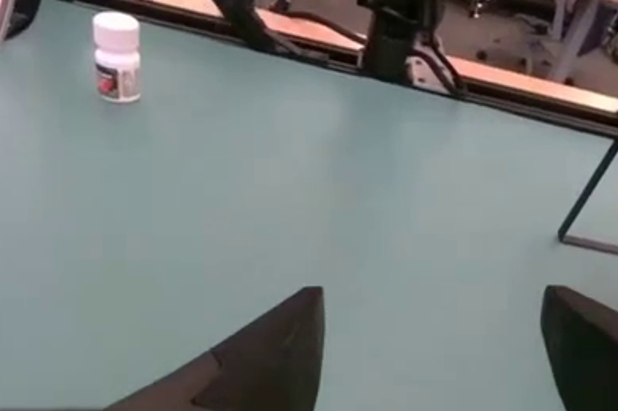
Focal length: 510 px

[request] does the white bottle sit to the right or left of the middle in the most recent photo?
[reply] Left
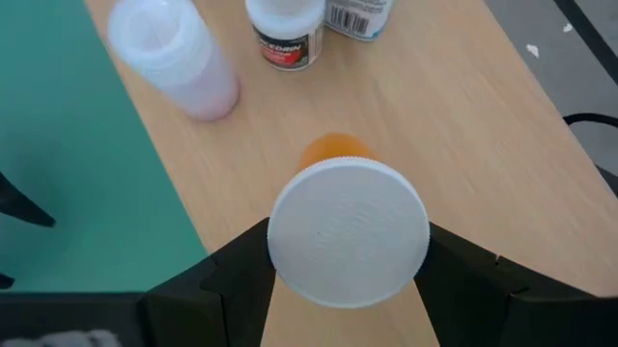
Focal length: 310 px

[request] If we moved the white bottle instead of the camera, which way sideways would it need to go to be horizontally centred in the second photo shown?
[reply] Right
